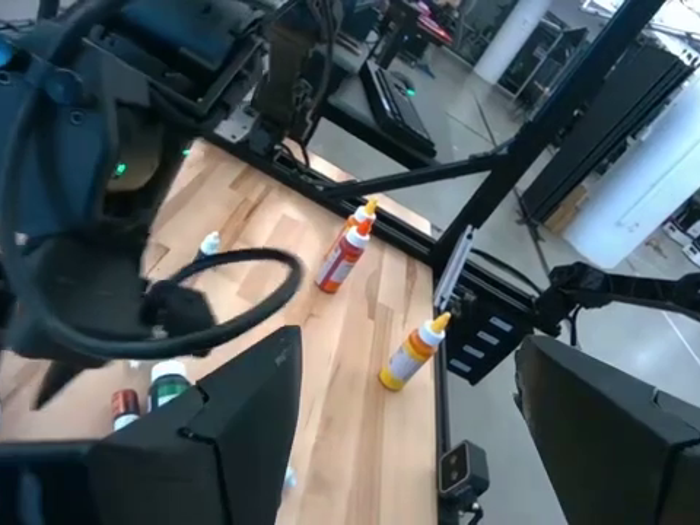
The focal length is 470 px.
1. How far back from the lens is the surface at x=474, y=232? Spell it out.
Seventy-seven centimetres.
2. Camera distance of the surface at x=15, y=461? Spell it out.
Four centimetres.
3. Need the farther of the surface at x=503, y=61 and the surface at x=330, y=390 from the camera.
The surface at x=503, y=61.
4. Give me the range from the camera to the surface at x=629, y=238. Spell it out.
Three hundred sixty-eight centimetres.
